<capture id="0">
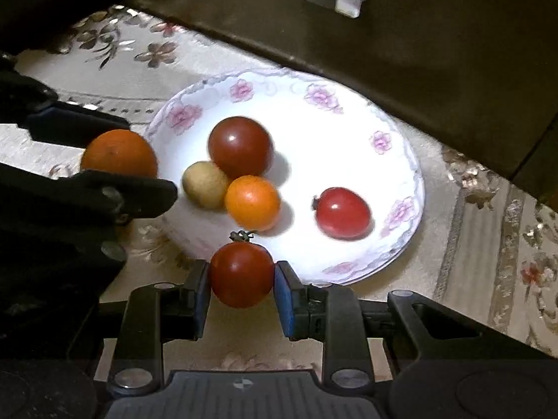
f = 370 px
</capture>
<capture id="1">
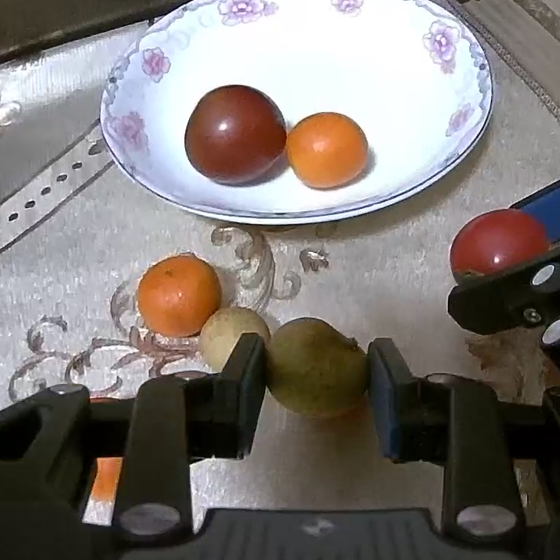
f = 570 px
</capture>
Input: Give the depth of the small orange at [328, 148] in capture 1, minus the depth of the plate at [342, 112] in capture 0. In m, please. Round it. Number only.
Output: -0.05
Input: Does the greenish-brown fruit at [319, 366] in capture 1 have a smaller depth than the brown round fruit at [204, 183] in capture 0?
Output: Yes
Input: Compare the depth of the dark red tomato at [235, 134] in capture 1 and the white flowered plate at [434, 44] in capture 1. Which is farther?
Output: white flowered plate
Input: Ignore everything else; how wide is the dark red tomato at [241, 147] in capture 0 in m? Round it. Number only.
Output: 0.04
